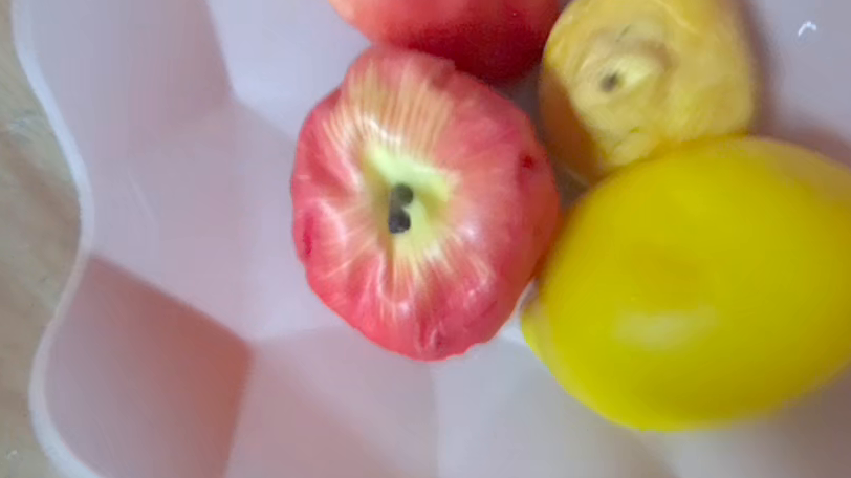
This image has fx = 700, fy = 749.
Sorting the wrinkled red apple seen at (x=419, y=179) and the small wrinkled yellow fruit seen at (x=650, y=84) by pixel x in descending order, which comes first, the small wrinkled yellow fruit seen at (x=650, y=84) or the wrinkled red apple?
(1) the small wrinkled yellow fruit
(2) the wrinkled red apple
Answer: 1
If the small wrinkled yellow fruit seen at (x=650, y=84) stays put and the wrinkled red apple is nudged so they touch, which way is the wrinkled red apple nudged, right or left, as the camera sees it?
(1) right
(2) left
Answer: 1
